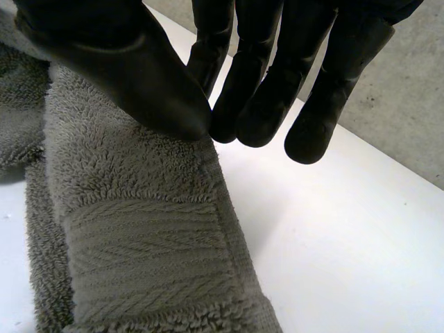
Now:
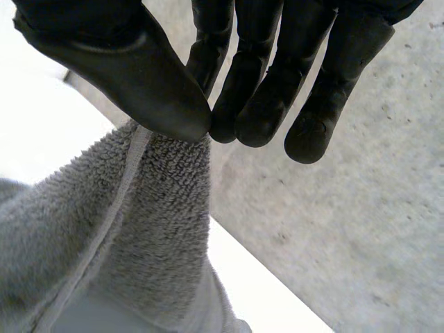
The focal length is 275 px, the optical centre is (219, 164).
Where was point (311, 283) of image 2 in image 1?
[405, 141]
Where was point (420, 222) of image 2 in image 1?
out of view
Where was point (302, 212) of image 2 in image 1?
[395, 68]
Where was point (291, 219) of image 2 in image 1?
[382, 78]
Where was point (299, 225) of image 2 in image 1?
[391, 83]
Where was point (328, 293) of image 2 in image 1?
[425, 148]
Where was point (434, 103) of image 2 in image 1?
out of view
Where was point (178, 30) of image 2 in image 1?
out of view
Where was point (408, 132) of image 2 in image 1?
out of view
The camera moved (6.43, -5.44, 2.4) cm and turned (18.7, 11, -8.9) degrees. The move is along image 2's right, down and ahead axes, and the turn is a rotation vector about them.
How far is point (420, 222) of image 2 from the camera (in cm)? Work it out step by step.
Same point in image 1: out of view, so can't triangulate
Depth by eye: about 48.8 cm
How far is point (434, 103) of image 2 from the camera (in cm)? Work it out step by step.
Same point in image 1: out of view, so can't triangulate
Depth by eye: about 48.7 cm
